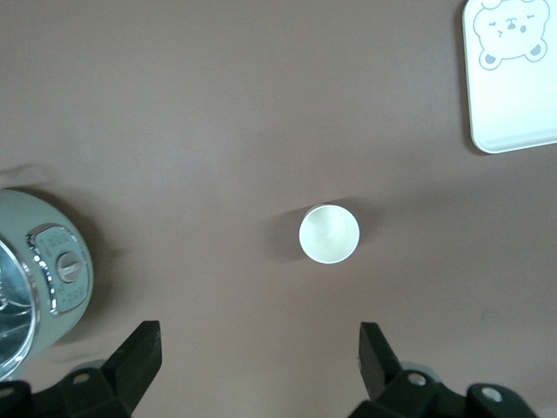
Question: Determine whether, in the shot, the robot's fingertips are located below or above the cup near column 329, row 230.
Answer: below

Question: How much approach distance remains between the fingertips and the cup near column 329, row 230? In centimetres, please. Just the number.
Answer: 34.9

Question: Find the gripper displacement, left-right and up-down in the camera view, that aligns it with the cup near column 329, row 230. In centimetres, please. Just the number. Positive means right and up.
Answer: (8.2, 0.5)

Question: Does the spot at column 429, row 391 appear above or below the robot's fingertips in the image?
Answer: below

